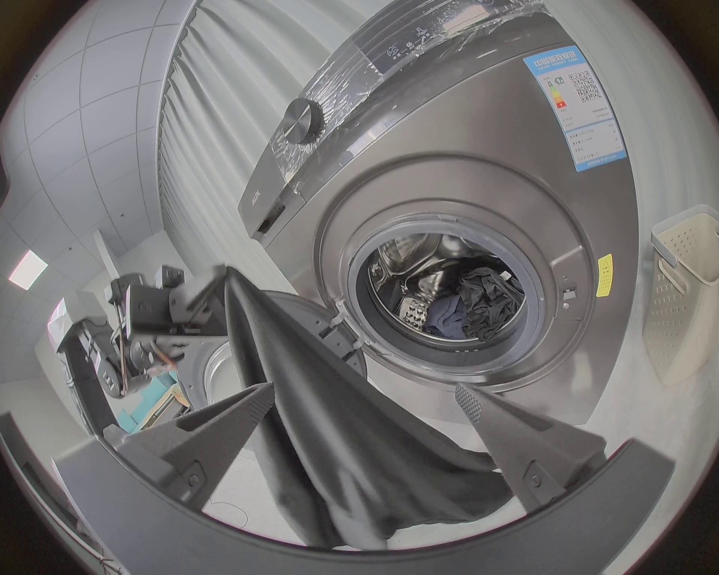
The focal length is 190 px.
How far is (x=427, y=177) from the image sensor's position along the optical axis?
7.28 inches

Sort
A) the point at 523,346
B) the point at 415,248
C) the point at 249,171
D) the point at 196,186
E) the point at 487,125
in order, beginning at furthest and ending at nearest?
1. the point at 196,186
2. the point at 249,171
3. the point at 415,248
4. the point at 523,346
5. the point at 487,125

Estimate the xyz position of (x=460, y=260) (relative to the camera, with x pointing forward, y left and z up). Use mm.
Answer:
(493, -272, 74)

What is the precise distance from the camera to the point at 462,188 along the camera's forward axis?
0.174 metres

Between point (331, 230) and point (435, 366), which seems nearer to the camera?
point (331, 230)

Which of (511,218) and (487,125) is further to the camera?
(511,218)

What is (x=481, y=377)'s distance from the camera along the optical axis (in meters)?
0.320

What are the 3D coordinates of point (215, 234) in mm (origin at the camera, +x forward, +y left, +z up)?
(1571, 1388, 505)

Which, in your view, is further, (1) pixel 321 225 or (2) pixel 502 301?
(2) pixel 502 301

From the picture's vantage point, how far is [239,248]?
1459 millimetres

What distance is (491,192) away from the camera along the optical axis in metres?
0.161

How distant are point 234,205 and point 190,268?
3.015 m

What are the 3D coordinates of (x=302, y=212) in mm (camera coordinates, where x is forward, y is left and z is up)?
(290, 91, 118)

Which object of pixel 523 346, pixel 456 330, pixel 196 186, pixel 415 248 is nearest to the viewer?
pixel 523 346

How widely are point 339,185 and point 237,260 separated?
1.764 metres

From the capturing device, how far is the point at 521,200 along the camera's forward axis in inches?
5.81

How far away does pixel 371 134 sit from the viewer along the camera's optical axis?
0.172 m

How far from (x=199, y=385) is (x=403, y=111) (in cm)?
57.9

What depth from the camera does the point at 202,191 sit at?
1295mm

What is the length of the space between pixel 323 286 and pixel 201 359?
12.02 inches

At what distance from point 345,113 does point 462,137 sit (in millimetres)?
121

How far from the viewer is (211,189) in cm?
120.2

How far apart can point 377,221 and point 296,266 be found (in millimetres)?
216
